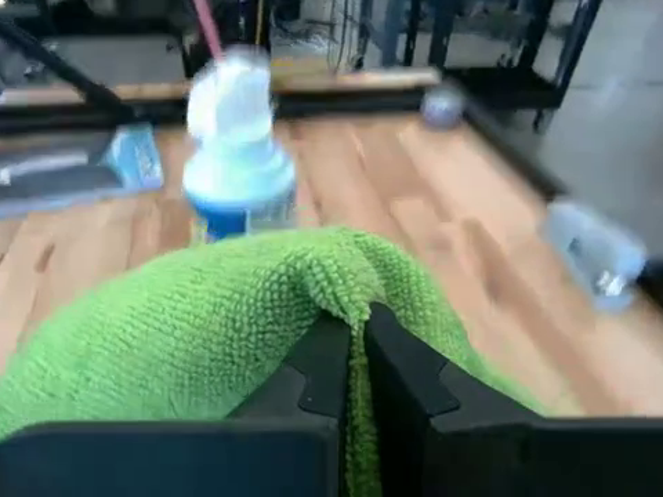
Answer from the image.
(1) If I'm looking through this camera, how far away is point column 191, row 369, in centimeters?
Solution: 9.7 cm
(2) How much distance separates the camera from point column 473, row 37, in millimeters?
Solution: 2774 mm
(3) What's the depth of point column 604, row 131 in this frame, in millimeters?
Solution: 2591 mm
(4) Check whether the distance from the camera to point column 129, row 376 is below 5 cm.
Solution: no
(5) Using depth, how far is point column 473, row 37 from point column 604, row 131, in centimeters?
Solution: 94.0 cm
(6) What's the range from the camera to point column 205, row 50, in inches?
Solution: 22.0 in
